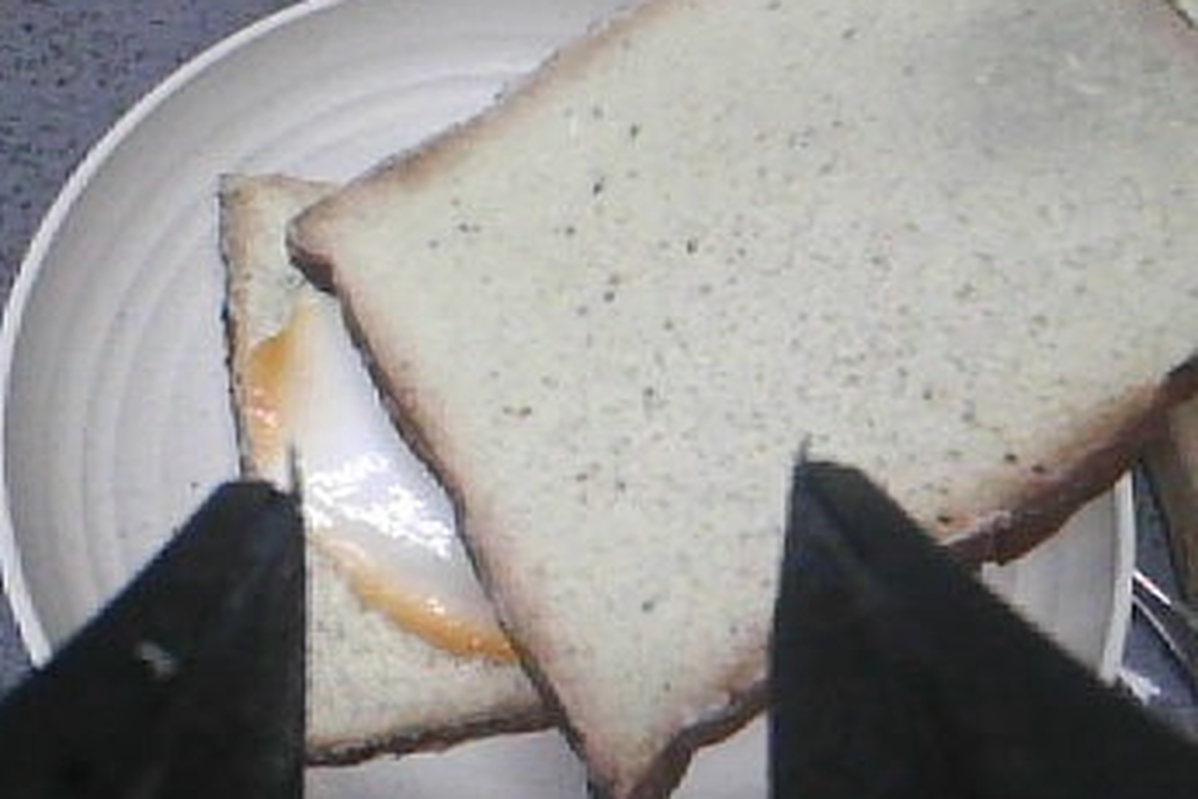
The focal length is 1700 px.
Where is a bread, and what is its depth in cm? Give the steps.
Location: (883, 199)
Opposite edges: (645, 5), (988, 557)
Size in the image = √((988 − 645)² + (557 − 5)²) = 650 px
Physical size ≈ 10.0 cm
Distance = focal length × physical size ÷ size in the image = 1700 × 10.0 ÷ 650 = 26.2 cm
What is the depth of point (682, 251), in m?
0.26
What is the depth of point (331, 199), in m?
0.28
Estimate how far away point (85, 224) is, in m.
0.31
